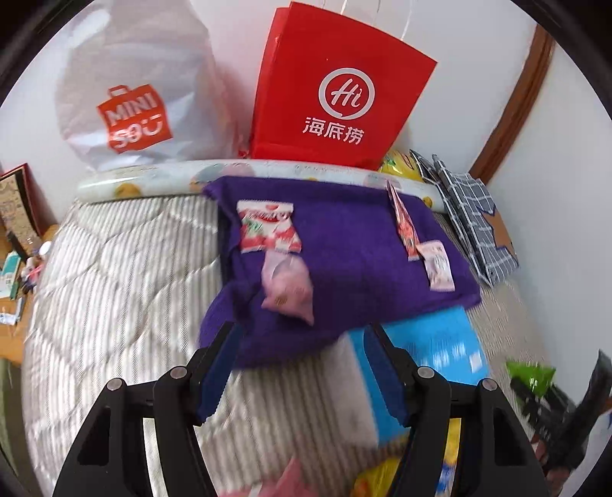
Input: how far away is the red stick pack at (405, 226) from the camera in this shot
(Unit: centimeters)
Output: 31.8cm
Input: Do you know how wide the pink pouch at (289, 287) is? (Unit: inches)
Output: 1.7in
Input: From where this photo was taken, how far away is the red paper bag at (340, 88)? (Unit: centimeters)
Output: 25.1cm
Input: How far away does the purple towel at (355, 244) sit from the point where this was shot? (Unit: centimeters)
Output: 29.3cm
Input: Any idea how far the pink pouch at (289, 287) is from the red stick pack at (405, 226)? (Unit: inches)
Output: 8.4in
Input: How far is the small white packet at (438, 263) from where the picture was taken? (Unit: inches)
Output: 11.2in
